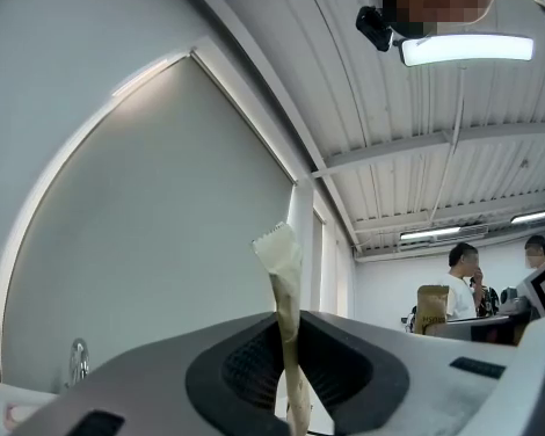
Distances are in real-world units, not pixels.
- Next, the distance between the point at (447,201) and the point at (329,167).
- 2.34 m
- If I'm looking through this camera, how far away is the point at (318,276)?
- 2.21 m
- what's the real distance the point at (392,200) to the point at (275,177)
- 2.09 m
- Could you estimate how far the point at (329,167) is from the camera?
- 1.94 m
